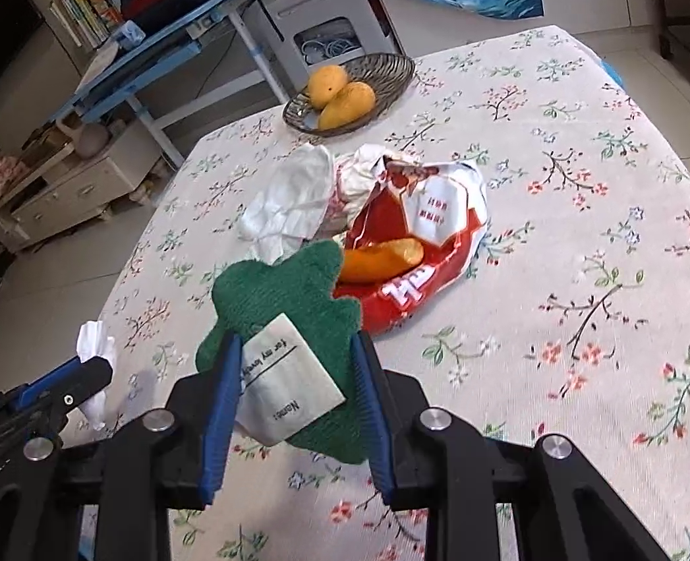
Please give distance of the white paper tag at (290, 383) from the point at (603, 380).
136 mm
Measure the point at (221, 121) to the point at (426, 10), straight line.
998 mm
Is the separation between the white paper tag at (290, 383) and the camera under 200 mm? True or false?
true
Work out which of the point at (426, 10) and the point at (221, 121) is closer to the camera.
the point at (426, 10)
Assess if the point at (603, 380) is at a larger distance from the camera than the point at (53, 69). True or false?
false
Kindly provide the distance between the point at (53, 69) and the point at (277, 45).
1304 mm
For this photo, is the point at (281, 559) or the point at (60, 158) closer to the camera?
the point at (281, 559)
